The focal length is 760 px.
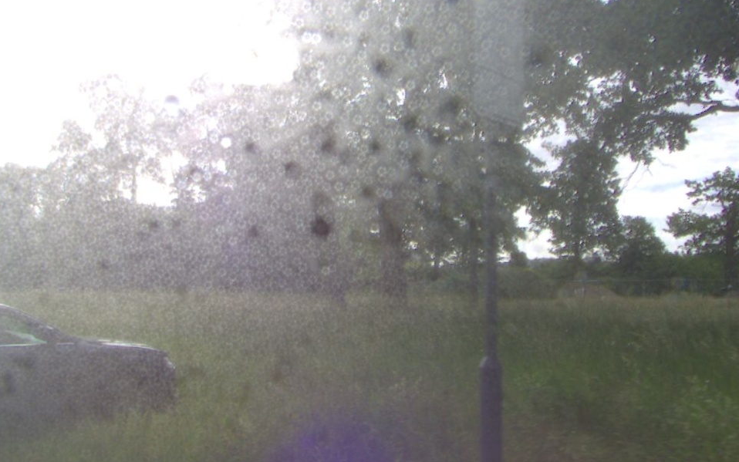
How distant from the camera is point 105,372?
23.9 ft

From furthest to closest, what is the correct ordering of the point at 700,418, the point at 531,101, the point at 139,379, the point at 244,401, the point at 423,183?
the point at 423,183 → the point at 139,379 → the point at 244,401 → the point at 700,418 → the point at 531,101

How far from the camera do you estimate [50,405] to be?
6.81 metres

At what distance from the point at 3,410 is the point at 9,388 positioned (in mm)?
205

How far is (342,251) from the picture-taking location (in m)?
36.2

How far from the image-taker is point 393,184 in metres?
32.0

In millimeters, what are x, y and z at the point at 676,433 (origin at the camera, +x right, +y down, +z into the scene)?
(1817, 1180, 4792)

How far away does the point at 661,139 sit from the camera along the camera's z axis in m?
22.3

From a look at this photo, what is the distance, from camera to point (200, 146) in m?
70.6

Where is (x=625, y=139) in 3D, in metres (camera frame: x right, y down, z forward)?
(6.73, -2.32, 21.86)

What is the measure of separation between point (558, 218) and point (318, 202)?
10.4 m

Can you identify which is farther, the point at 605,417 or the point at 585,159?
the point at 585,159

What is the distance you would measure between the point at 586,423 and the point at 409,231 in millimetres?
30876

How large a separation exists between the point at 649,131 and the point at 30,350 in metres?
19.0

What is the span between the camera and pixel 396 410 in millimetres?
5516

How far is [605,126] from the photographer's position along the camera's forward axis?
58.9ft

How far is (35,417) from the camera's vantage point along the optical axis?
6.71 metres

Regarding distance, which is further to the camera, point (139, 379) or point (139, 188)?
point (139, 188)

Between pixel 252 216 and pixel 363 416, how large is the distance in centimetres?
5976

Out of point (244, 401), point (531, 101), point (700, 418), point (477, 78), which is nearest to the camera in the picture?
point (477, 78)

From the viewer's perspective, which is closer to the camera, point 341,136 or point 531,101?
point 531,101

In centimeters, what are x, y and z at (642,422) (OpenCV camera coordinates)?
(175, 121, 518)

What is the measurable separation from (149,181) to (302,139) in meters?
45.5
